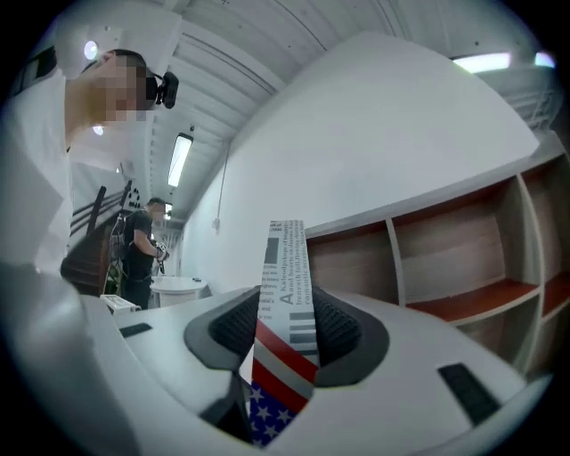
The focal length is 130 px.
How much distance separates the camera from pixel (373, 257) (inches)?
Somewhere near 13.3in.
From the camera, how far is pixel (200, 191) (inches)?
It's 109.2in away.
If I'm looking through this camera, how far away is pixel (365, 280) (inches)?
Somewhere near 13.3in.
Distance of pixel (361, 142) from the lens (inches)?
Its depth is about 16.8in.
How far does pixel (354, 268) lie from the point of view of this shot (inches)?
Somewhere near 14.4in.
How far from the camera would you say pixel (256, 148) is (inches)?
41.2in or so.
